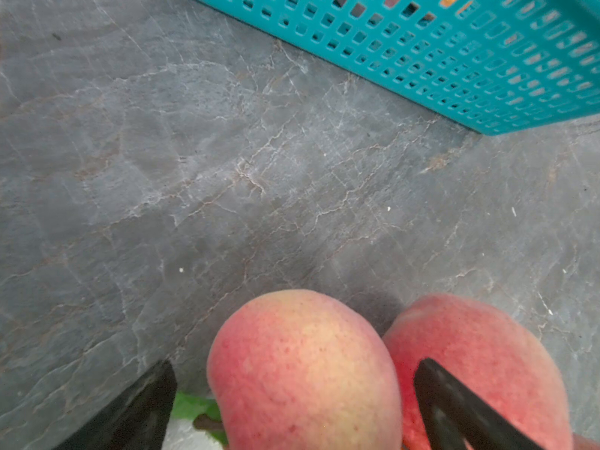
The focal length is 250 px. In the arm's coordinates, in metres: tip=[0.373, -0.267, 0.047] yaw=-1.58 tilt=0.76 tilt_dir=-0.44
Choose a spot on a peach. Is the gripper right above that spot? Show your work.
Peach: at (302, 374)
Going straight down, the gripper lands at: (294, 369)
Gap right in the picture ≈ -0.006 m (measured in the arm's xy plane; from this camera angle, the point appears right of the landing spot)
Gap up in the picture ≈ 0.006 m
Picture right, in the arm's axes = (cos(yaw), sin(yaw)) = (cos(-1.58), sin(-1.58)) = (-0.009, -1.000)
Picture up, in the arm's axes = (-sin(yaw), cos(yaw)) = (1.000, -0.009)
Move = gap right * picture right + gap up * picture up = -0.006 * (-0.009, -1.000) + 0.006 * (1.000, -0.009) = (0.006, 0.006) m
New position = tip + move = (0.373, -0.267) + (0.006, 0.006) = (0.379, -0.261) m
Distance to move = sqrt(0.006^2 + 0.006^2) = 0.008 m
Lined up (within 0.02 m)? 0.008 < 0.02, so yes
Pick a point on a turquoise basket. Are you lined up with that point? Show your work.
Turquoise basket: at (507, 64)
Going straight down, the gripper lands at: (294, 369)
Gap right in the picture ≈ 0.121 m
Gap up in the picture ≈ 0.145 m
Picture right, in the arm's axes = (cos(yaw), sin(yaw)) = (cos(-1.58), sin(-1.58)) = (-0.009, -1.000)
Picture up, in the arm's axes = (-sin(yaw), cos(yaw)) = (1.000, -0.009)
Move = gap right * picture right + gap up * picture up = 0.121 * (-0.009, -1.000) + 0.145 * (1.000, -0.009) = (0.144, -0.122) m
New position = tip + move = (0.373, -0.267) + (0.144, -0.122) = (0.517, -0.389) m
Distance to move = sqrt(0.144^2 + (-0.122)^2) = 0.189 m
Lined up (within 0.02 m)? 0.189 >= 0.02, so no
